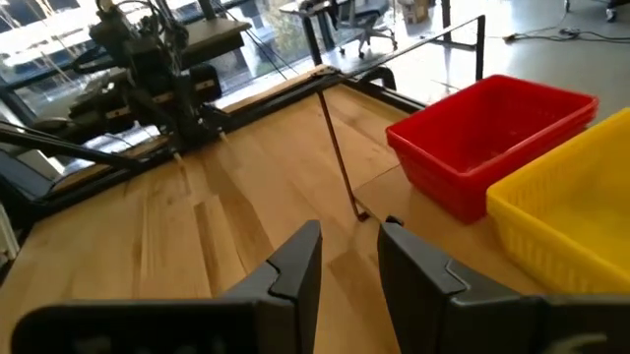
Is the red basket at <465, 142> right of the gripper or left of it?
The side of the gripper that the red basket at <465, 142> is on is the right.
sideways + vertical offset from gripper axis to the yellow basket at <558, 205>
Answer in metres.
Aligning the claw with the yellow basket at <558, 205> in the gripper's own frame takes 0.19 metres to the right and 0.06 metres down.
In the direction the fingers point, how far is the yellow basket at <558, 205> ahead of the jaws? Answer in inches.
Measured along the approach axis, the fingertips are short of the yellow basket at <558, 205> by 6 inches.
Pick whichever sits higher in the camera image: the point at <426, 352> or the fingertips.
In the camera image, the fingertips appear higher than the point at <426, 352>.
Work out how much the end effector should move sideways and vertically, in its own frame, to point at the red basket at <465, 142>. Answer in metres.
To line the gripper up with the red basket at <465, 142> in its own frame, it should move 0.16 metres to the right and 0.04 metres down.
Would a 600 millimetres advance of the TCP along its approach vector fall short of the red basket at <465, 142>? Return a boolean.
False
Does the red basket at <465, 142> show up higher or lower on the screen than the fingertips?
In the picture, the red basket at <465, 142> appears higher than the fingertips.
